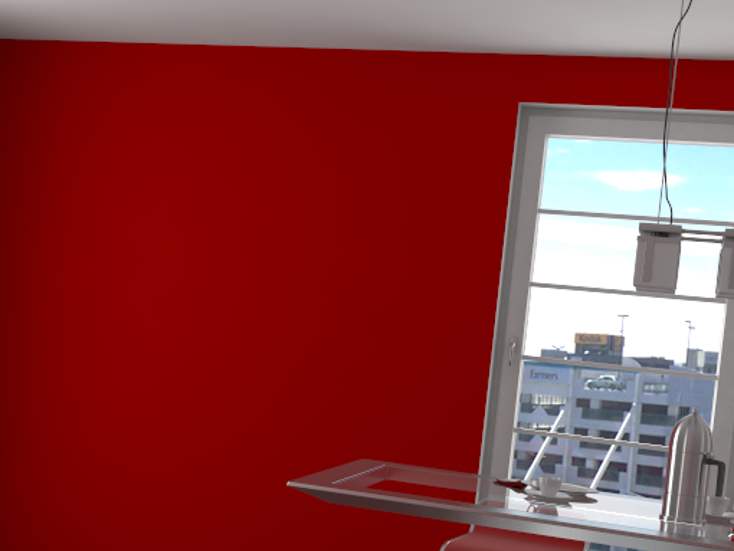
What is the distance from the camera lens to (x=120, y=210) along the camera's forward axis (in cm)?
582

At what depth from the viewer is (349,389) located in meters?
5.52

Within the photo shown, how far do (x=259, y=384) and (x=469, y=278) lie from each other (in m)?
1.03

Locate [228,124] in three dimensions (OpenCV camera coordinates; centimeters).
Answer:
(-62, -68, 572)

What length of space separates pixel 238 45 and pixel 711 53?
78.3 inches

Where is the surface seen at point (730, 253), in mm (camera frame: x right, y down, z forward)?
(870, -49, 3194)

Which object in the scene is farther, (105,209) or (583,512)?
(105,209)

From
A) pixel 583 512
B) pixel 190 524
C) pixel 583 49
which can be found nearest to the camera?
pixel 583 512

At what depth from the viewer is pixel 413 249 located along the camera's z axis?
5.49 metres

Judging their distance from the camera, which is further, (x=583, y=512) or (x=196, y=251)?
(x=196, y=251)

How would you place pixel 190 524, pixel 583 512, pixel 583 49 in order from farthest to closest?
pixel 190 524, pixel 583 49, pixel 583 512

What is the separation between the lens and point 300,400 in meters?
5.56

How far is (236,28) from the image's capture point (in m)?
5.39

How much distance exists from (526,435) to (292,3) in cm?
203

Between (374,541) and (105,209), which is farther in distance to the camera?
(105,209)

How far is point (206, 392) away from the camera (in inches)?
223

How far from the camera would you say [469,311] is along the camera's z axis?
542cm

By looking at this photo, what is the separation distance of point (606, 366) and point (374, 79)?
1559mm

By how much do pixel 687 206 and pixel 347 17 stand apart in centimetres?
158

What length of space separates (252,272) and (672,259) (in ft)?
8.97

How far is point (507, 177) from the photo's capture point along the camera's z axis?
542 cm

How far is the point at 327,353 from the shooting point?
5549 millimetres

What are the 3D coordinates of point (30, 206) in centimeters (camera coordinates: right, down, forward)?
(-158, -33, 593)
